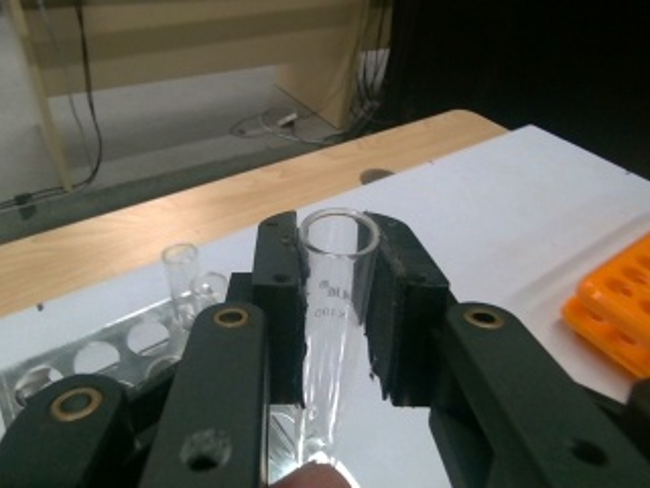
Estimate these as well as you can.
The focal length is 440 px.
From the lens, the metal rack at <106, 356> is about 18.3 cm away.
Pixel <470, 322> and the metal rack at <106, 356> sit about 16.4 cm from each other.
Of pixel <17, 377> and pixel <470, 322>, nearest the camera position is pixel <470, 322>.
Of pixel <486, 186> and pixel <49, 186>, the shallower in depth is pixel <486, 186>.
